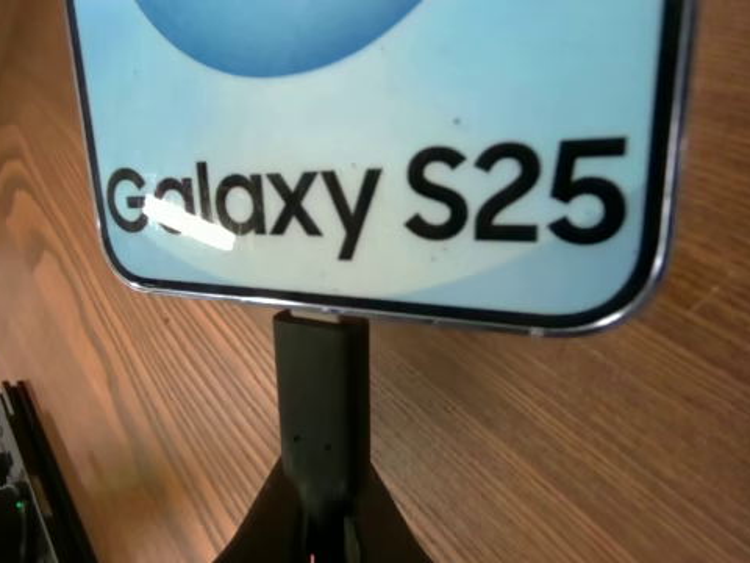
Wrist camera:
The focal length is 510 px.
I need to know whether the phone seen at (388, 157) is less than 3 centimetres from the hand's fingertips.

No.

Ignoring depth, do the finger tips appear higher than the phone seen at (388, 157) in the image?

No.

